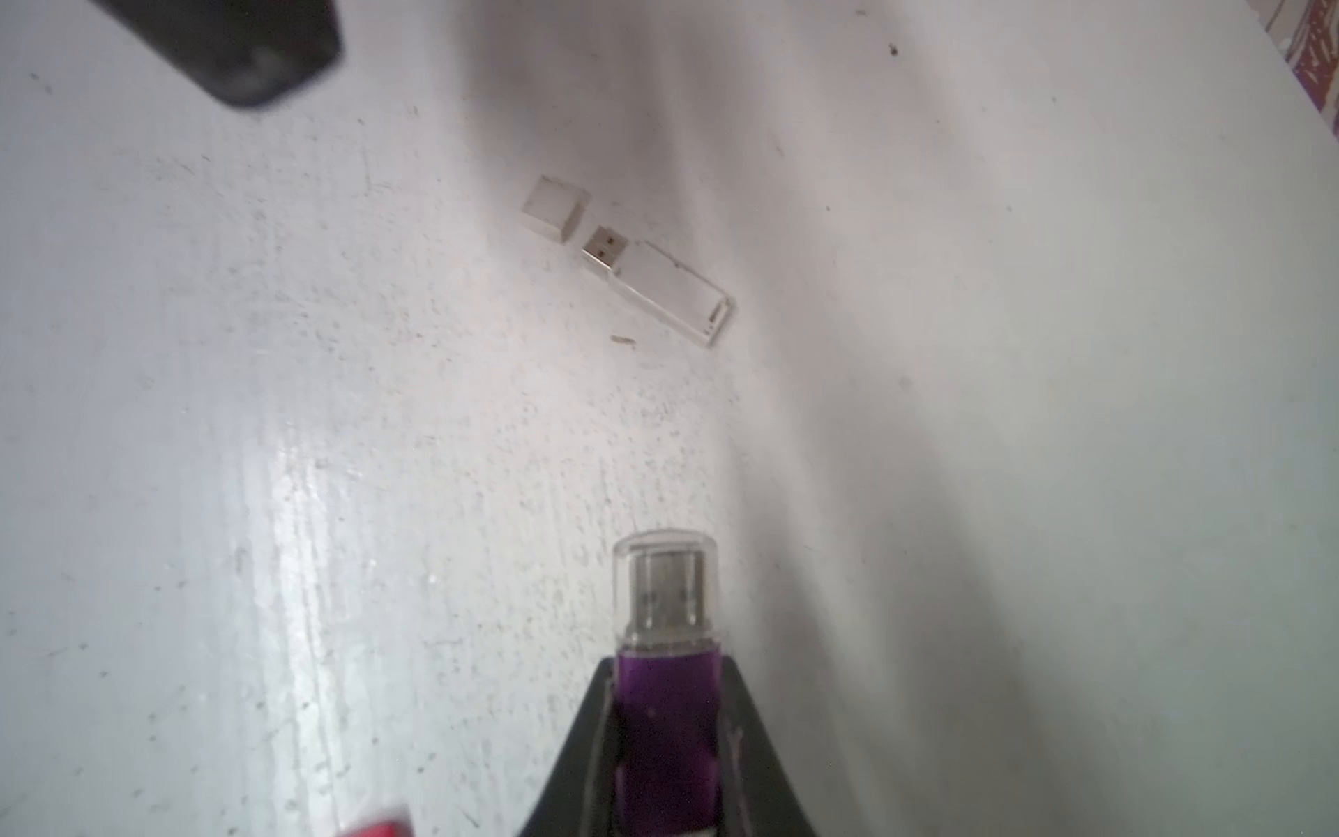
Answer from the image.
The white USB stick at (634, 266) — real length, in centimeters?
Roughly 5.4 cm.
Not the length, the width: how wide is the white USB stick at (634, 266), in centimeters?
Around 2.0 cm, I'd say.
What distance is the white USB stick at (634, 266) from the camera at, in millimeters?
It's roughly 163 mm from the lens.
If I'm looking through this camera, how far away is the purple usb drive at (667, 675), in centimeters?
Its depth is about 7.8 cm.
